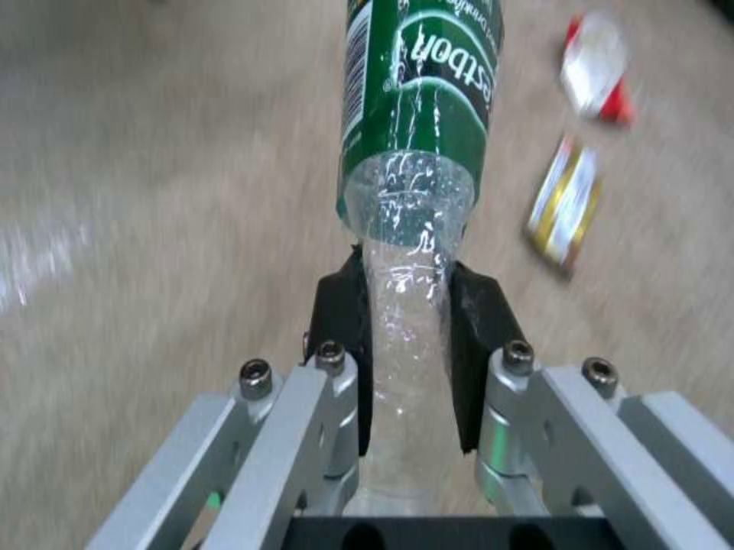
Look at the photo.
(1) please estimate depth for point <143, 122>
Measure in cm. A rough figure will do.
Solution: 40 centimetres
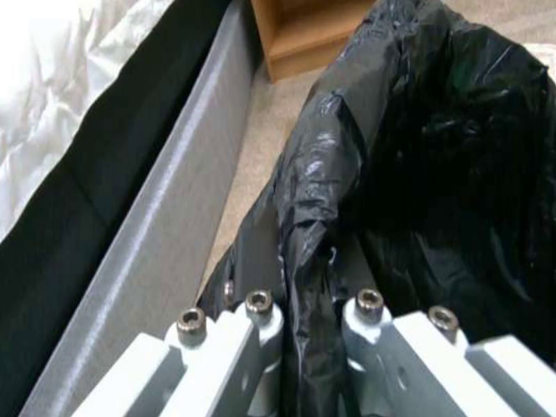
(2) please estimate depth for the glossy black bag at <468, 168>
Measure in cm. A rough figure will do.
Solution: 19 centimetres
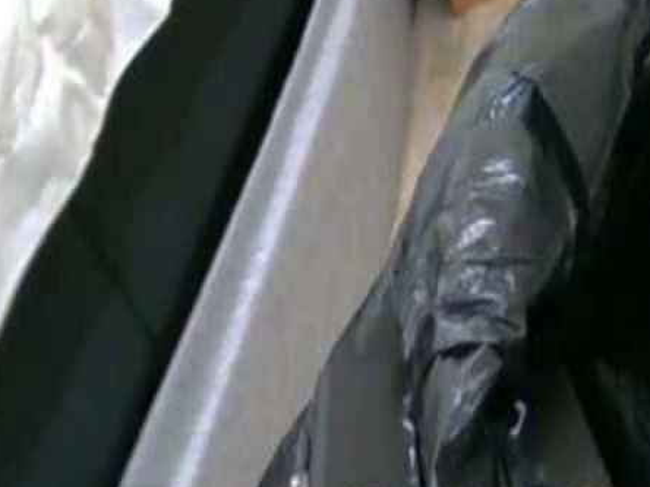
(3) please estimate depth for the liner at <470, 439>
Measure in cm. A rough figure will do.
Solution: 10 centimetres
